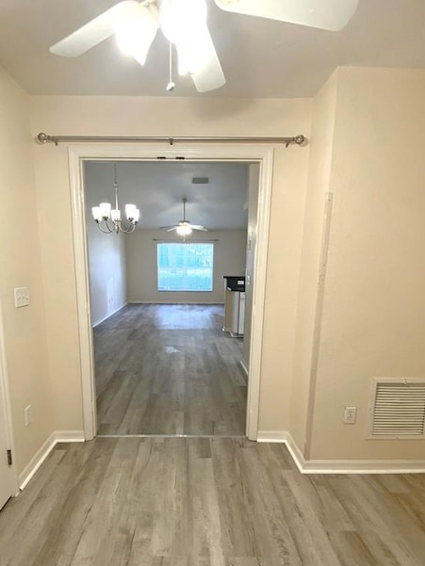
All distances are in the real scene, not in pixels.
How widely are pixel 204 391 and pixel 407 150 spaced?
8.42 feet

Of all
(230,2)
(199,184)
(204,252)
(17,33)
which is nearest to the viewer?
(230,2)

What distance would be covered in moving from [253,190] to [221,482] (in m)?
2.89

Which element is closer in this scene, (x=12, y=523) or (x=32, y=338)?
(x=12, y=523)

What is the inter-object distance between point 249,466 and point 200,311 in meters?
6.33

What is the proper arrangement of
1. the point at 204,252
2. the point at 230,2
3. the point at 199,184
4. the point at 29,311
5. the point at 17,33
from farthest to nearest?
the point at 204,252, the point at 199,184, the point at 29,311, the point at 17,33, the point at 230,2

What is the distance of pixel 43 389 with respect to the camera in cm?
201

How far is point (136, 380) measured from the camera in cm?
340

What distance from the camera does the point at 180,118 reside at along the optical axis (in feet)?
7.04

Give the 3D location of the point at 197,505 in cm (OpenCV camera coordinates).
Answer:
(-9, 129, 160)

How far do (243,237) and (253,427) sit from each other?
25.6ft

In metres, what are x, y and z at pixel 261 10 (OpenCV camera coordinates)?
(0.14, -0.80, 1.06)

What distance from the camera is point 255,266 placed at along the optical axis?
227 centimetres

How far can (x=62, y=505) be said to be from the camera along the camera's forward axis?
153 centimetres

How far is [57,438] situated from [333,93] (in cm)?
291

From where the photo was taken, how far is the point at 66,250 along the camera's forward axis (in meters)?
2.10

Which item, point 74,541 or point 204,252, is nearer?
point 74,541

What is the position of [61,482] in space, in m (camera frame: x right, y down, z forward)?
(-0.96, 1.27, 1.71)

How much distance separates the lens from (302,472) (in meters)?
1.96

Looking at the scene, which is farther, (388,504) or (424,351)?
(424,351)

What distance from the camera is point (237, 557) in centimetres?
129

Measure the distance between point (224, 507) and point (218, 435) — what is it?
29.0 inches

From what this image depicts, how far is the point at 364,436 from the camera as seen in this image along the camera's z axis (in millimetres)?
2016
